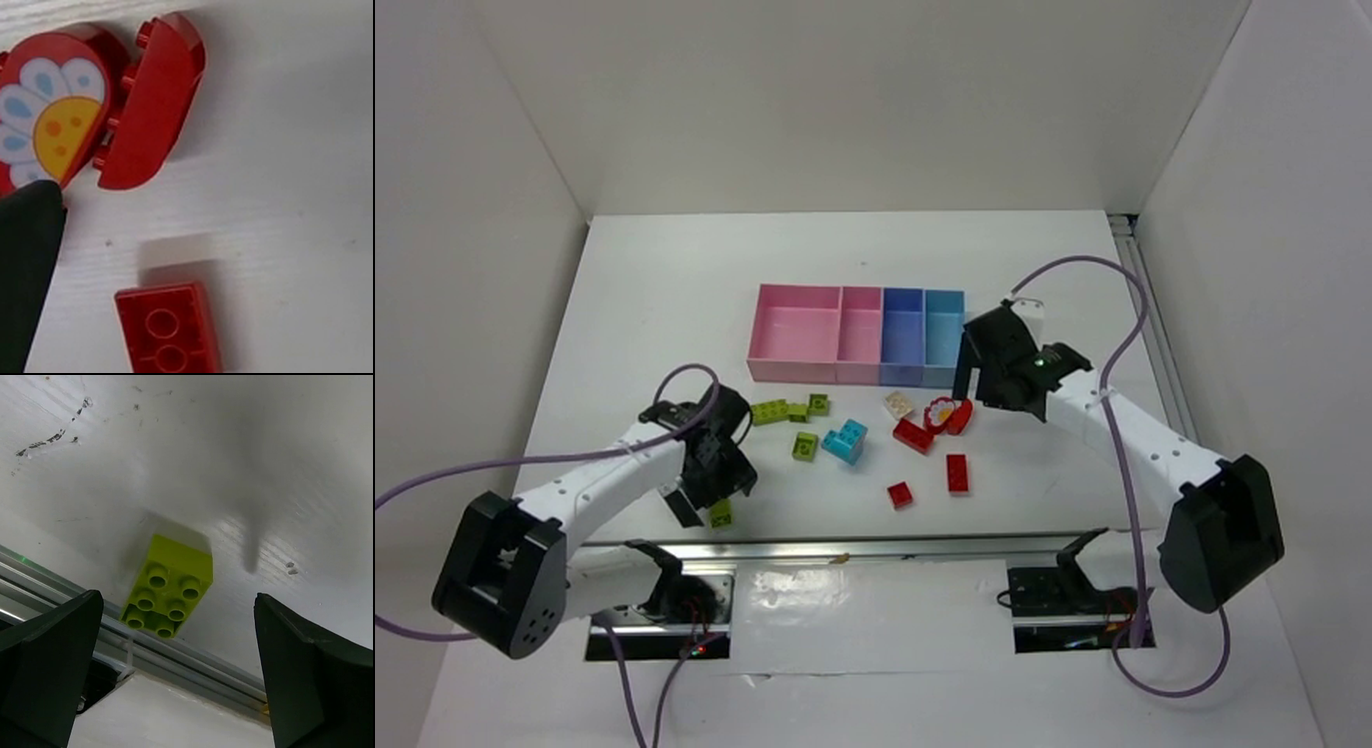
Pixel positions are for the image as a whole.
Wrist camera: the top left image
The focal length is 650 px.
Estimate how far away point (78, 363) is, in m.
0.28
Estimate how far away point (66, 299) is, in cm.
27.3
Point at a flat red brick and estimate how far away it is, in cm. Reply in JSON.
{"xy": [170, 355], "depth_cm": 25.6}
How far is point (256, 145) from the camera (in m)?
0.25
